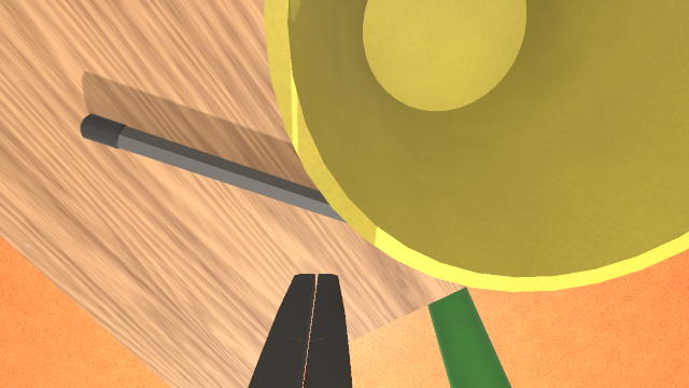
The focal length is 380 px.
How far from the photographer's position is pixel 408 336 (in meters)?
1.09

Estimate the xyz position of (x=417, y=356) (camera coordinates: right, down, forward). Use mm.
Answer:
(212, 472, 1118)

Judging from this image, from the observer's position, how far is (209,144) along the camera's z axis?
0.14 m

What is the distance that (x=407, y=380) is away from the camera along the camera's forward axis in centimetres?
115.8

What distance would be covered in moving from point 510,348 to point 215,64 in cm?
120.7

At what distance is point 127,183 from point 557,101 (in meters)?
0.15

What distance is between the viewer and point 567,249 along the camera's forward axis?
68mm

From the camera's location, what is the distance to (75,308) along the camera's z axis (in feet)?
3.48

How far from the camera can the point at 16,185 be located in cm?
14.6

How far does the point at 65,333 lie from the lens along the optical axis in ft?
3.60

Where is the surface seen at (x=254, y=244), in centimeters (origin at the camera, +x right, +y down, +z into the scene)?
(-3.6, 2.0, 15.5)

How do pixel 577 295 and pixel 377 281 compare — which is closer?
pixel 377 281

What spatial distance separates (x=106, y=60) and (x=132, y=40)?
12mm

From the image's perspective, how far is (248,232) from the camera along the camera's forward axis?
15.3 centimetres

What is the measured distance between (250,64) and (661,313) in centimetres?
133.3

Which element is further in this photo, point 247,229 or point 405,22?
point 247,229
